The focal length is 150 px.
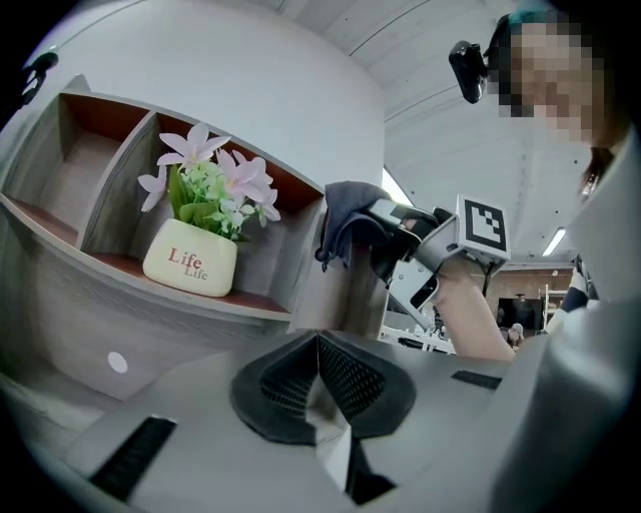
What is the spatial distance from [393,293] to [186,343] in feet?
1.206

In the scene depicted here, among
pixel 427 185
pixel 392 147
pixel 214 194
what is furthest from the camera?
pixel 427 185

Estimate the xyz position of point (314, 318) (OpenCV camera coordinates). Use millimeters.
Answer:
(-6, 165, 394)

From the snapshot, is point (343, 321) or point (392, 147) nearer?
point (343, 321)

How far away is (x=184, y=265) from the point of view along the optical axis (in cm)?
13.9

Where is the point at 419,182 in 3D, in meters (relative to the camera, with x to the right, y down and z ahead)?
(1.516, -1.112, 1.867)

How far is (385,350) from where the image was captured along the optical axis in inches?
2.91

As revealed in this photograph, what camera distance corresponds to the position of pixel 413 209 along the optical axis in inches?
6.27

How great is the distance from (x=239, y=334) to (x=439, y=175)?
2610 millimetres

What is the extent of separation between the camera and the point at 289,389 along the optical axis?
0.238 feet

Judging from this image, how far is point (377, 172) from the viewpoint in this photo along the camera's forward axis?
0.613 meters

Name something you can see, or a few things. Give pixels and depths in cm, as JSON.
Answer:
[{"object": "cloth", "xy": [346, 215], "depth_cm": 20.3}, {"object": "pot", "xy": [191, 264], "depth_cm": 14.5}]

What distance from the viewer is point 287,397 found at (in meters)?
0.069

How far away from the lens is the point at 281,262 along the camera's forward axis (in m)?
0.311

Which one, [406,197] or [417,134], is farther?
[406,197]

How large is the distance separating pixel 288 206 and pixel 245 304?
221mm

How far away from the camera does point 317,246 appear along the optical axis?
0.245m

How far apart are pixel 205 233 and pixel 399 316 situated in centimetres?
251.8
